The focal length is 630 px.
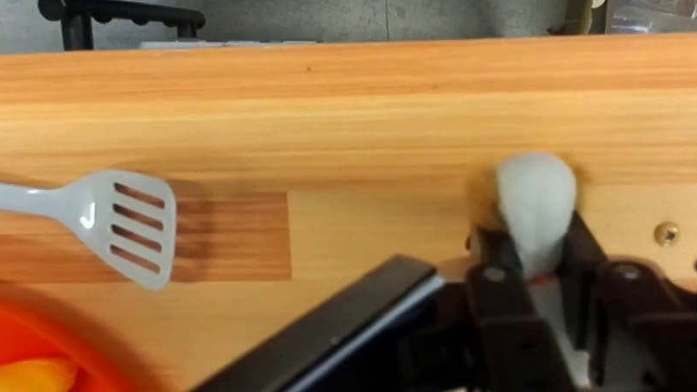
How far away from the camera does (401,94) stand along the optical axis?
0.20 metres

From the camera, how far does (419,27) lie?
0.75 metres

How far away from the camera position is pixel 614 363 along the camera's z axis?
113 mm

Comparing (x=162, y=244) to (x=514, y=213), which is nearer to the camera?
(x=514, y=213)

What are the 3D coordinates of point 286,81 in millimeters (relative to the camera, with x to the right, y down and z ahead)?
(-19, -36, 201)

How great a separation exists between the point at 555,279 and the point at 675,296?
0.04 m

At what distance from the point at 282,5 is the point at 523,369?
28.67 inches

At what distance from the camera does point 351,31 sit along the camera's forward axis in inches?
29.98

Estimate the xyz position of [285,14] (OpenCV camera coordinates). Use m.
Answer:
(-0.074, -0.217, 0.768)

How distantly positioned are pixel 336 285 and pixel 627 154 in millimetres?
102

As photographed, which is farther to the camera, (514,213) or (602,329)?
(514,213)

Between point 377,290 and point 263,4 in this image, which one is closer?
point 377,290

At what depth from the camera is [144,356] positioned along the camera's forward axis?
9.08 inches

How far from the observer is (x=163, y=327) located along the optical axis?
22.7 cm

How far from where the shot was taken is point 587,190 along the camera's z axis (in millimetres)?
191

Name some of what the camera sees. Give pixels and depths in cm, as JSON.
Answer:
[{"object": "grey-and-blue spatula", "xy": [123, 217], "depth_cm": 21.1}, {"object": "white plush toy", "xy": [538, 200], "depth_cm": 15.5}]

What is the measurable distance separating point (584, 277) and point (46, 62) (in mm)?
178

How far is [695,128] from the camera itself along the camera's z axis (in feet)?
0.59
